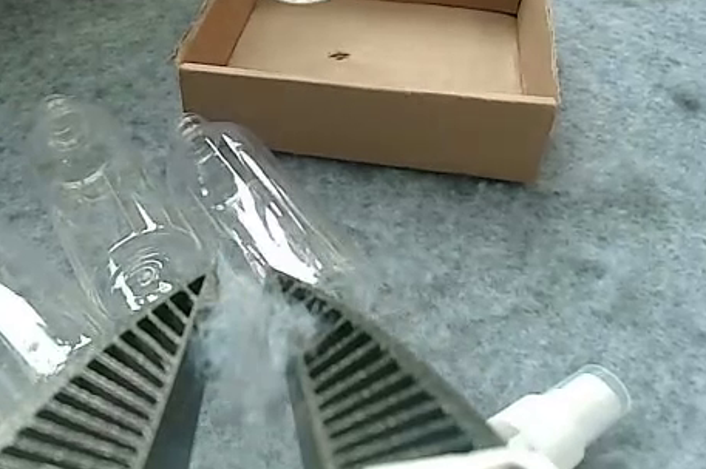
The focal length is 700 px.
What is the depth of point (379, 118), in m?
0.284
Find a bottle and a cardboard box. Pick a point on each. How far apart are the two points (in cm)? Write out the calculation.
Bottle: pixel (135, 252), depth ≈ 26.9 cm
Cardboard box: pixel (422, 70), depth ≈ 35.3 cm
Difference in the image plane ≈ 15.5 cm
Depth difference = 35.3 - 26.9 = 8.4 cm
Total distance = sqrt(difference in the image plane^2 + depth difference^2) = sqrt(15.5^2 + 8.4^2) = 17.6 cm
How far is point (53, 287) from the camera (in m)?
0.258
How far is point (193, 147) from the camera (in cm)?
31.4
